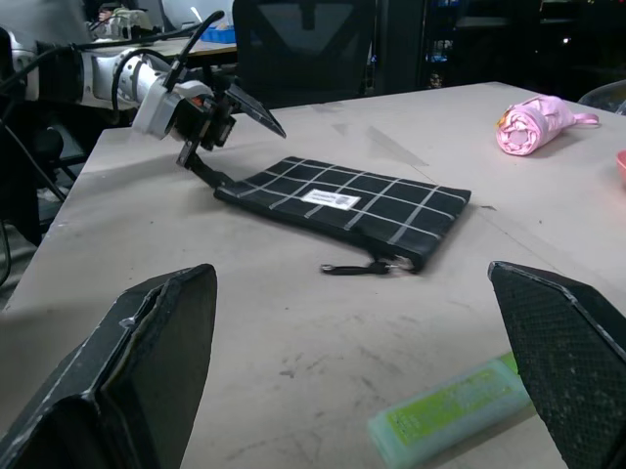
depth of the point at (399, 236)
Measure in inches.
11.9

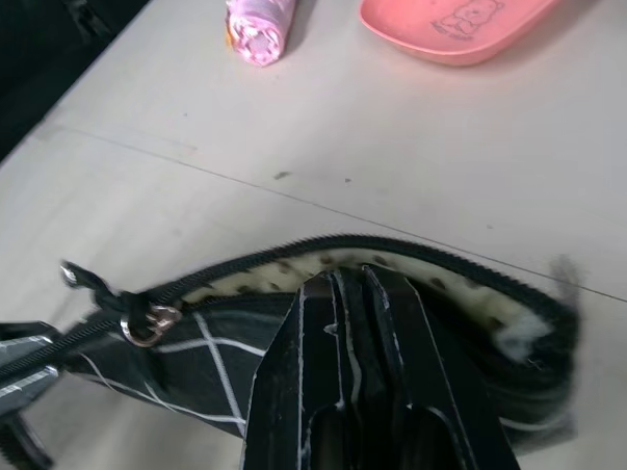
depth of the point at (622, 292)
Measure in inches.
7.2

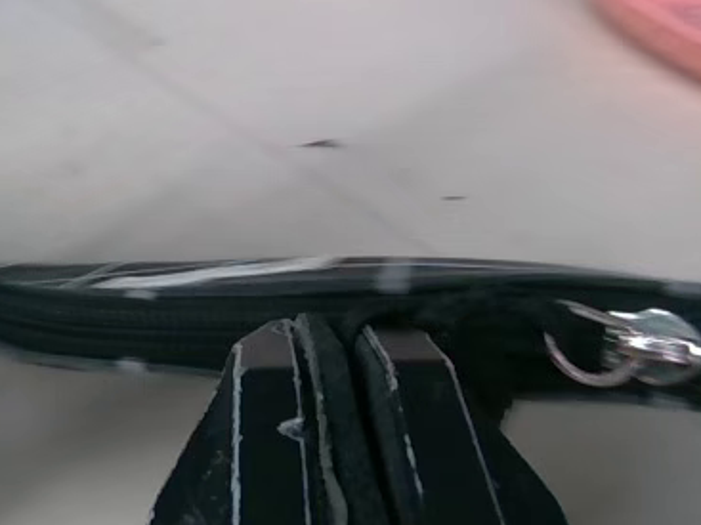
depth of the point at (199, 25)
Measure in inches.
13.8

